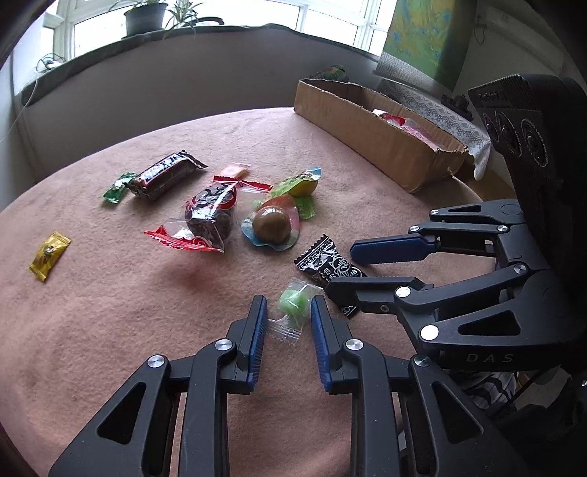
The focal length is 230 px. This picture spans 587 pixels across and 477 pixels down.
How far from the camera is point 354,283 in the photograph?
4.47 inches

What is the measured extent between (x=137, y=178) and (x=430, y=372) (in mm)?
228

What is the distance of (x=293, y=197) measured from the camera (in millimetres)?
185

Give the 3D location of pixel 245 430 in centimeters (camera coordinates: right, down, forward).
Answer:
(-2.1, 9.0, 8.0)

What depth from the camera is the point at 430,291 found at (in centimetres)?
7.9

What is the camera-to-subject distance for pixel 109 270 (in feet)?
0.394

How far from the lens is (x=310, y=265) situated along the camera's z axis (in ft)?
0.460

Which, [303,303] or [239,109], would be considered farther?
[239,109]

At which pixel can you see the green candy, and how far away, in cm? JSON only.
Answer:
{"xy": [294, 303], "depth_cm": 11.8}

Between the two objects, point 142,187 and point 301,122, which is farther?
point 301,122

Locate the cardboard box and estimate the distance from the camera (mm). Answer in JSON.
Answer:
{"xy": [371, 134], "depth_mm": 235}

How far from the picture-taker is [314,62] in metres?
0.714

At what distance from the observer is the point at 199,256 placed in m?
0.140

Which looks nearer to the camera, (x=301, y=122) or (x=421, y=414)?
(x=421, y=414)

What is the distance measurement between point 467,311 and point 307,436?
94 millimetres

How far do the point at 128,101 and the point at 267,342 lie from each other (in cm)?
74.3

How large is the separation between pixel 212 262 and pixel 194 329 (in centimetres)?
4.6

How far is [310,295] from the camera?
0.128m

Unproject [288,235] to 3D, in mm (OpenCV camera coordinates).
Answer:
(-1, -7, 158)
